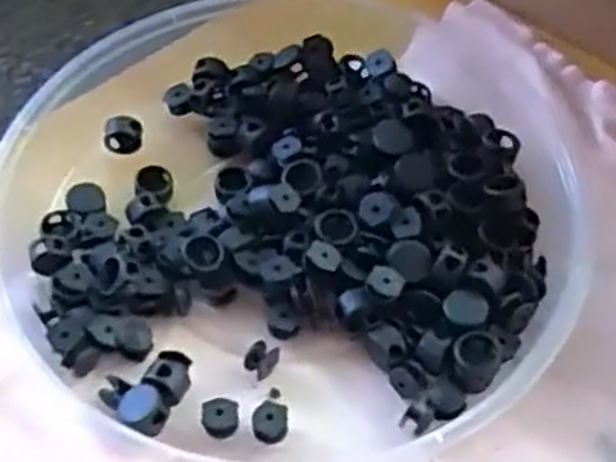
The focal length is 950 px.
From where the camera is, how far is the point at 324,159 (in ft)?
1.346

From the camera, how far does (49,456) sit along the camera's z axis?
1.119ft

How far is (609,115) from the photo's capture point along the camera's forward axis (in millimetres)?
441

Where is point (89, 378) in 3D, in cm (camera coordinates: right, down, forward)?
(-8.4, 5.7, 36.5)

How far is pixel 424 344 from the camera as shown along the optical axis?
0.359 meters

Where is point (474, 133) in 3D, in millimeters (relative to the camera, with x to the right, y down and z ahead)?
(73, -43, 418)

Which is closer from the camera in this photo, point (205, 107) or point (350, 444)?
point (350, 444)

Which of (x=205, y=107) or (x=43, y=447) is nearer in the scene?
(x=43, y=447)

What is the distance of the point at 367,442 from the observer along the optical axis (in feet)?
1.149

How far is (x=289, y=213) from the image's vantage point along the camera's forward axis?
394 millimetres

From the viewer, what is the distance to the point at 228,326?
38.3cm

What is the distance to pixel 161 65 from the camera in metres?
0.470

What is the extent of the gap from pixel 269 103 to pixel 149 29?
0.065 meters

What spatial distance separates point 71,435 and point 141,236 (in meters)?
0.089

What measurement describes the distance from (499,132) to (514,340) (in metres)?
0.100

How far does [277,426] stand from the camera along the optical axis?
1.134 ft

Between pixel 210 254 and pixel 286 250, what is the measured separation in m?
0.031

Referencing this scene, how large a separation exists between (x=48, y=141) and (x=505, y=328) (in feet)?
0.794

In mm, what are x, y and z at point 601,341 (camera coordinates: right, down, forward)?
(115, 44, 376)
